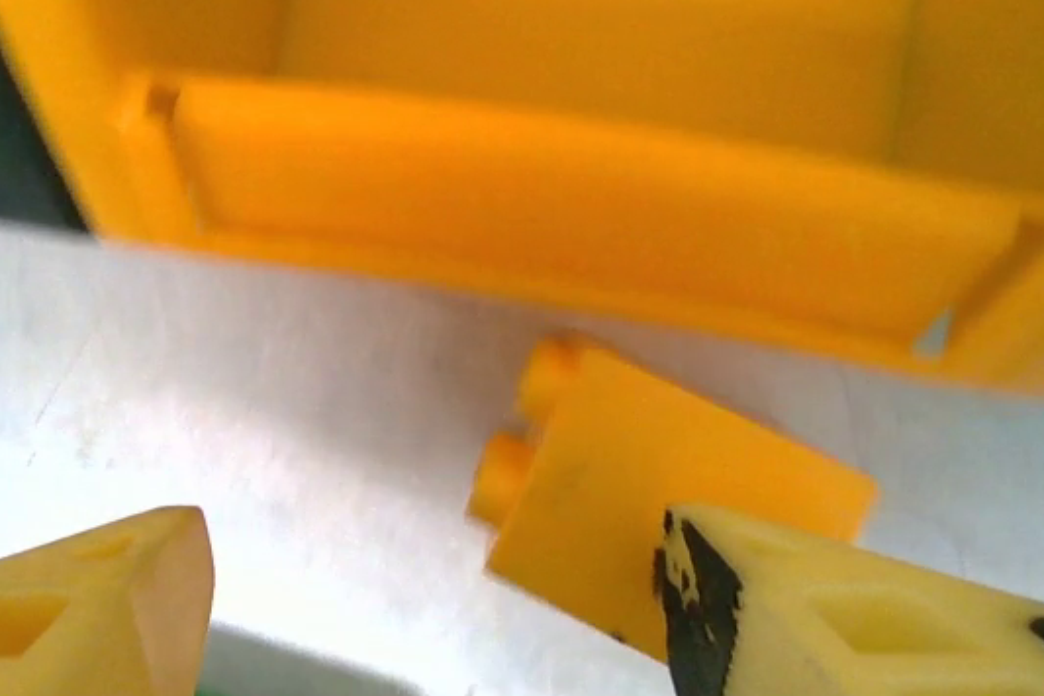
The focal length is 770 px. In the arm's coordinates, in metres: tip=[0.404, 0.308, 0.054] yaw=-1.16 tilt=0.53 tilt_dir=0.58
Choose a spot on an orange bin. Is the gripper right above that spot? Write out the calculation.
Orange bin: pixel (698, 57)
Going straight down, the gripper lands at: (453, 481)
Offset right in the picture ≈ 0.039 m
Offset up in the picture ≈ 0.068 m
Picture right, in the arm's axes = (cos(yaw), sin(yaw)) = (cos(-1.16), sin(-1.16)) = (0.399, -0.917)
Picture up, in the arm's axes = (-sin(yaw), cos(yaw)) = (0.917, 0.399)
Move = offset right × picture right + offset up × picture up = 0.039 × (0.399, -0.917) + 0.068 × (0.917, 0.399) = (0.078, -0.009) m
Goal = tip + move = (0.404, 0.308) + (0.078, -0.009) = (0.482, 0.299) m
Distance to move = √(0.078² + (-0.009)²) = 0.079 m
Lined up (within 0.02 m)? 0.079 ≥ 0.02, so no
